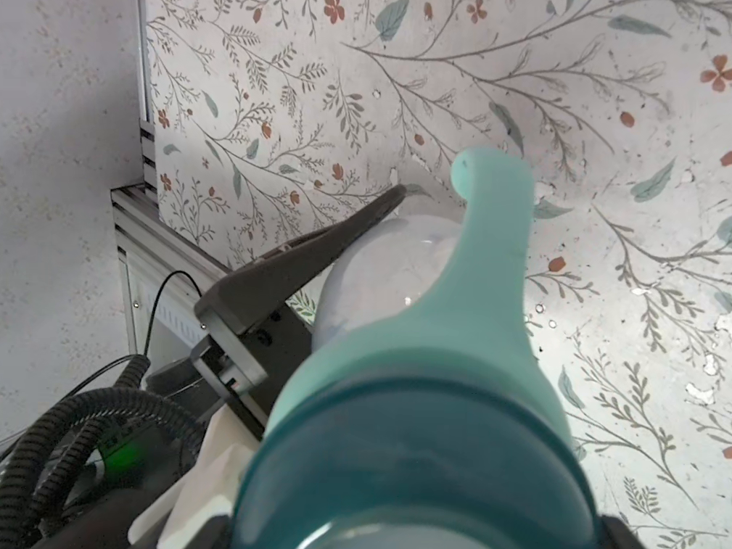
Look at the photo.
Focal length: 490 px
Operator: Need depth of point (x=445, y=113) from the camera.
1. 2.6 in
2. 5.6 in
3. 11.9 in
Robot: 3
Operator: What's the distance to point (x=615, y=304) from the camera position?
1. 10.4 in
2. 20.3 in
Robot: 1
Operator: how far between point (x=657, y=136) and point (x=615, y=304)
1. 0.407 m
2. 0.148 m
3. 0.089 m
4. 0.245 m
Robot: 3
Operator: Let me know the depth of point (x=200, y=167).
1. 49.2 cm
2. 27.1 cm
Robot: 1
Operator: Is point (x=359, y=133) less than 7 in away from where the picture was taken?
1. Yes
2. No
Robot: 2
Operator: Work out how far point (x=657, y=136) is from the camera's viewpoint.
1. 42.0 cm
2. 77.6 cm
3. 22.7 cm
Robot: 3
